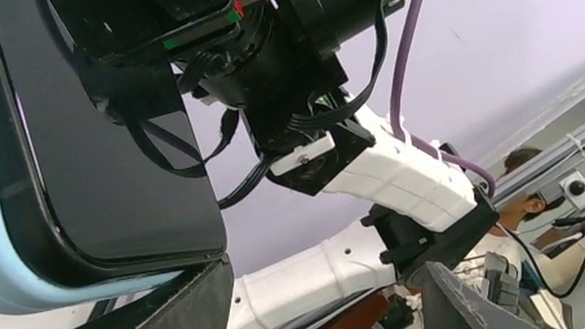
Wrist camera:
Quick one: lateral offset from the jaws to the black phone located at 94,213 (centimeters)? A rough figure will do. Use a full sentence. -> The side offset from the fingertips to the black phone located at 94,213 works out to 4cm to the left.
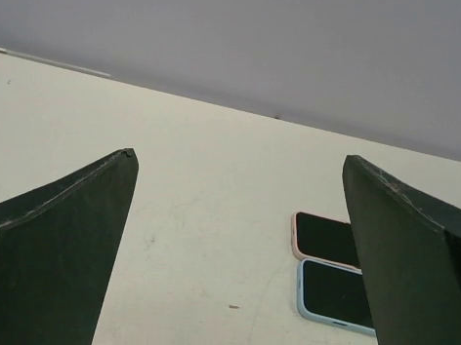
Quick one: lateral offset from the jaws to the light blue phone case located at 308,315 (centimeters)? A rough figure will do. Use a full sentence. -> The side offset from the fingertips to the light blue phone case located at 308,315 works out to 7cm to the right.
